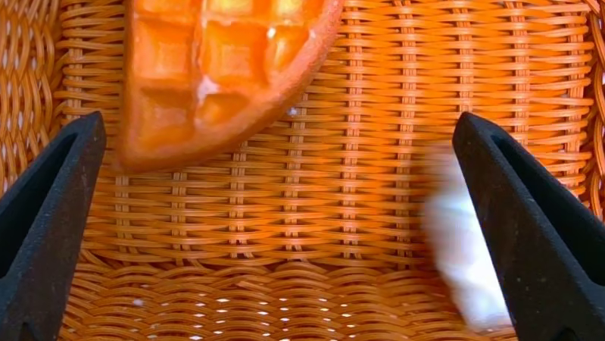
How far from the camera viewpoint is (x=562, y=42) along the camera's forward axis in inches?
8.52

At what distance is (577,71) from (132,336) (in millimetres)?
203

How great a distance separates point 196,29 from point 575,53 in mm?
157

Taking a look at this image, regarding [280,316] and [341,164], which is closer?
[280,316]

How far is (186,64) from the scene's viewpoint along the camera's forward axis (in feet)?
0.542

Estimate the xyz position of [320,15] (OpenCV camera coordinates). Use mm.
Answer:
(6, -53, 170)

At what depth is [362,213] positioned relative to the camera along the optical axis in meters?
0.209

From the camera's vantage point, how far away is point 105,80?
0.194m

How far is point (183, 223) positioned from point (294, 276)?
5.0 cm

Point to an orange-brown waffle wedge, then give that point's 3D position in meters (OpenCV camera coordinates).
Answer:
[219,49], at (-0.029, -0.042, 0.167)

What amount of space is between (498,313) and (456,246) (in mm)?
26

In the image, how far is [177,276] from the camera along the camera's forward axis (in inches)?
7.71

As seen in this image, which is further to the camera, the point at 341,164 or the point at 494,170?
the point at 341,164

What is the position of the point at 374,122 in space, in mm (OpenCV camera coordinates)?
(29, -20, 209)

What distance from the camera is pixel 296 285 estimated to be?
0.645 ft

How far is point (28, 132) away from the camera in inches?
7.11

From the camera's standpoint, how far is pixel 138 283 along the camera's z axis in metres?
0.191

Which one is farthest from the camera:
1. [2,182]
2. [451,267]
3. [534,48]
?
[534,48]
